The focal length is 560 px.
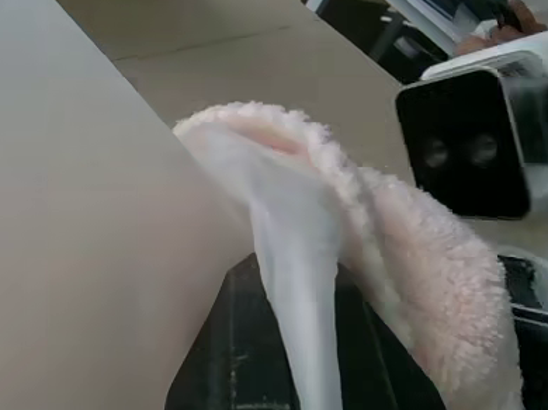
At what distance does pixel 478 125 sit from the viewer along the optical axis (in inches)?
5.37

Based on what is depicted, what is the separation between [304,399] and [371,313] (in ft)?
0.063

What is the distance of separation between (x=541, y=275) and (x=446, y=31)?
1086 millimetres

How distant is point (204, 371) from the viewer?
6.4cm

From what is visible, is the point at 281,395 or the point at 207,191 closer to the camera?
the point at 281,395

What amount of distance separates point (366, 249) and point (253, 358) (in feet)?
0.125

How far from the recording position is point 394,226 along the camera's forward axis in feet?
0.339

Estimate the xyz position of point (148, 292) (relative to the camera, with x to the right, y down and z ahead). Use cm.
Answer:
(-1.9, 1.4, 8.4)

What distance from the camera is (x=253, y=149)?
0.104 meters

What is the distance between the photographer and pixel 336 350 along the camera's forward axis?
66mm

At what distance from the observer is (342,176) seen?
102 millimetres

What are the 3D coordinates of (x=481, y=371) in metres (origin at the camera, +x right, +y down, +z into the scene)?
(0.035, 0.028, 0.095)

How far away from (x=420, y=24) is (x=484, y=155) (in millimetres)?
1108

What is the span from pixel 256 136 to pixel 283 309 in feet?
0.162

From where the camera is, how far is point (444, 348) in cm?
9.6

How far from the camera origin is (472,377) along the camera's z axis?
0.095 meters

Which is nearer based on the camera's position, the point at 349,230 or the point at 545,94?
the point at 349,230

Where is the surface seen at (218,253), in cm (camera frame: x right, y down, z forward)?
(-0.9, 0.8, 9.3)

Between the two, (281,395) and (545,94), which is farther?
(545,94)

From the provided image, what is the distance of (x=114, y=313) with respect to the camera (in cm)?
7.9

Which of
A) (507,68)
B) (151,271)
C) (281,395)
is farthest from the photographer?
(507,68)

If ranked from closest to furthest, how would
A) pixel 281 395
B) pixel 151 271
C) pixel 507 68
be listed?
pixel 281 395
pixel 151 271
pixel 507 68

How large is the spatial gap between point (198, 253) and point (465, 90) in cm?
8.0
